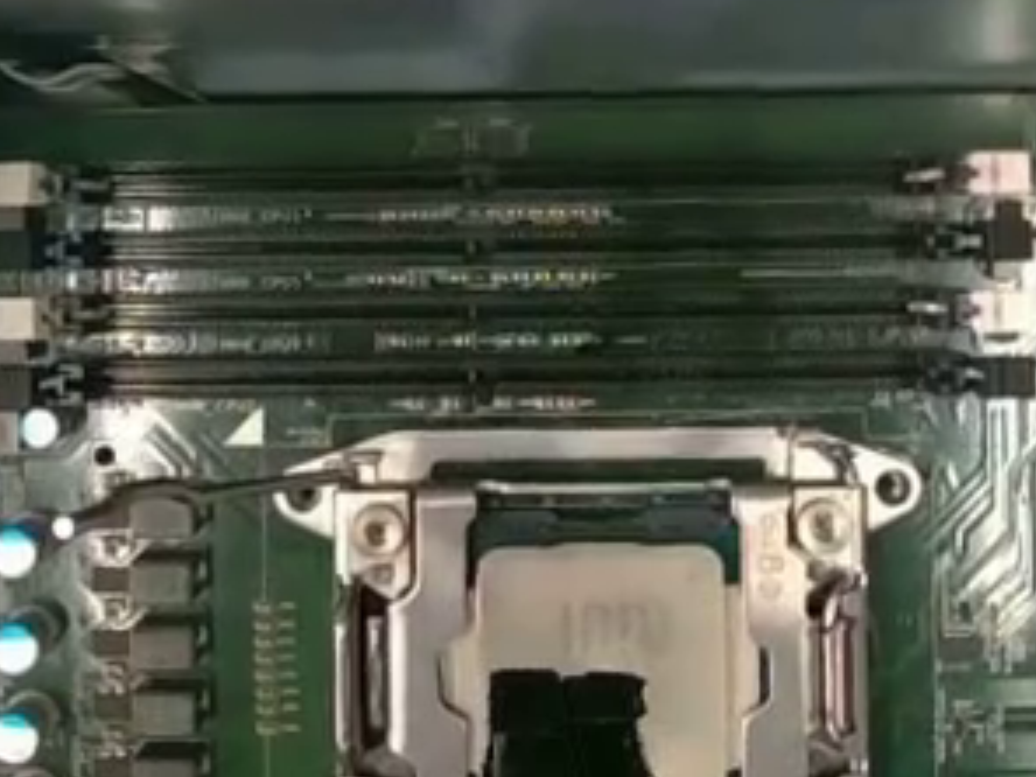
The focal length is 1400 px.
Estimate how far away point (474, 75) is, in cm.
20.1
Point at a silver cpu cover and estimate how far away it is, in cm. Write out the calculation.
Position in the image: (684, 558)
Endpoints: (337, 633), (862, 649)
Apparent size = sqrt((862 - 337)**2 + (649 - 633)**2) = 525 px
Actual size ~ 8.1 cm
Distance = focal length * actual size / apparent size = 1400 * 8.1 / 525 = 21.6 cm
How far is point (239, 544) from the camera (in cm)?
22.2
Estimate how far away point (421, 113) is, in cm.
21.9
